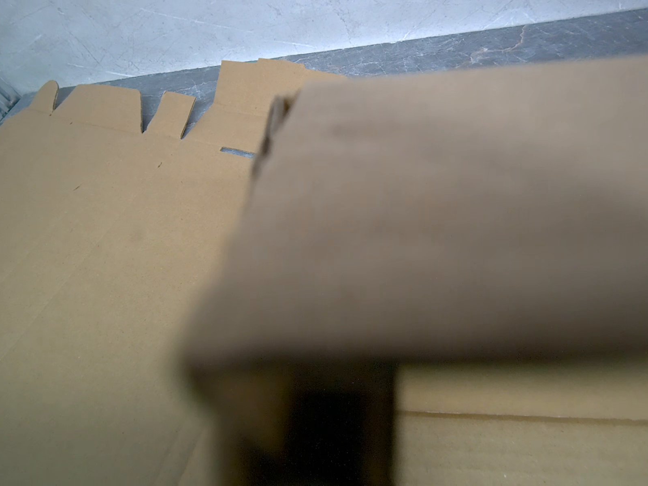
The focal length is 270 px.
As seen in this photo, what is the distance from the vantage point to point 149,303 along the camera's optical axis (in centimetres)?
20.0

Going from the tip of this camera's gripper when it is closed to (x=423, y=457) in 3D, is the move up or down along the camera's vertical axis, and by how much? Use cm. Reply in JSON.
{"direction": "down", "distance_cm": 5.6}

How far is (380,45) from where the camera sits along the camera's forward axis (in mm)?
335

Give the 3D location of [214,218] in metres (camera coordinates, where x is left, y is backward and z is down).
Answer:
(0.092, -0.231, -0.020)

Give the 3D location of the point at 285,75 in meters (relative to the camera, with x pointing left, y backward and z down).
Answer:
(0.041, -0.281, -0.166)

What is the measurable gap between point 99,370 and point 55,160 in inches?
9.52

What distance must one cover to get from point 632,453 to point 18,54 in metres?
0.708

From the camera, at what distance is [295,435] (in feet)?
0.227

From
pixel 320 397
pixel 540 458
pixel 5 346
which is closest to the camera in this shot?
pixel 320 397

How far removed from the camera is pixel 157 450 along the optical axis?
158mm

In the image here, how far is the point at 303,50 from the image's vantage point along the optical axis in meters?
0.373

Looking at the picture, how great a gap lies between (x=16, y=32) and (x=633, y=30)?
763mm

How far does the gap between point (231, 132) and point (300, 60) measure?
139 millimetres

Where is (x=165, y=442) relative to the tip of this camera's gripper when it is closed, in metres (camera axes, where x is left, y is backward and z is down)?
(0.089, -0.063, 0.058)

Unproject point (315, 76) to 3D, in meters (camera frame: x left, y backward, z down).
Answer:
(0.009, -0.275, -0.162)

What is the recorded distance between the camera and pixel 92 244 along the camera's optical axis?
0.762 feet

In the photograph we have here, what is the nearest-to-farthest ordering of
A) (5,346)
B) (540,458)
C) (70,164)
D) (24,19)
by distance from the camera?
(540,458) → (5,346) → (70,164) → (24,19)

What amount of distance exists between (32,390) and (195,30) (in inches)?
15.48

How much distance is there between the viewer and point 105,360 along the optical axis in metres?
0.185

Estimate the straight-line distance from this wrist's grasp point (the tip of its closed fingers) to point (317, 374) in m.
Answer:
0.005

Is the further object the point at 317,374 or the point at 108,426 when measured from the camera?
the point at 108,426

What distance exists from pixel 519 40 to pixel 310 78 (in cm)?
25.6

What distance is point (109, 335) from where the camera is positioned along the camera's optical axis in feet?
0.632

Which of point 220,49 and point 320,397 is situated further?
point 220,49

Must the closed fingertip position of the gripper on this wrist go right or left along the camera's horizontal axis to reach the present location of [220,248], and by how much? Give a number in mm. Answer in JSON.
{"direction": "left", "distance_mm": 82}

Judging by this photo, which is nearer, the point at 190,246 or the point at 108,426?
the point at 108,426

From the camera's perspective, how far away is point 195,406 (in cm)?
16.6
